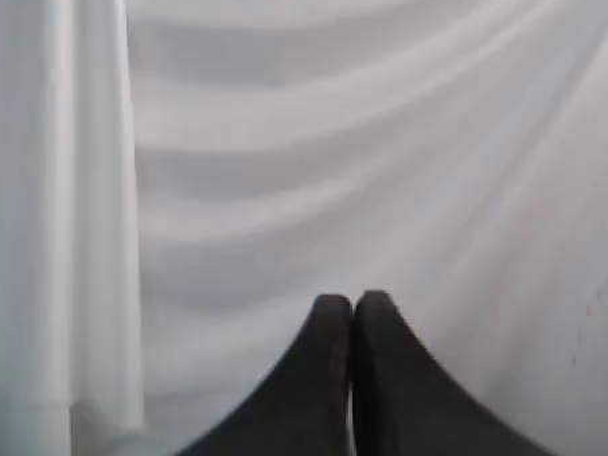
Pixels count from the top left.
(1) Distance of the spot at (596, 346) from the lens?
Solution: 798 mm
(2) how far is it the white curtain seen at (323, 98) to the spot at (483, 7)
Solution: 208 mm
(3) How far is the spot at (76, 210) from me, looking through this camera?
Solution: 692 mm
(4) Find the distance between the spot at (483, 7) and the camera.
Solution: 715 mm
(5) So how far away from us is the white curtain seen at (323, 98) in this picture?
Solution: 705 mm
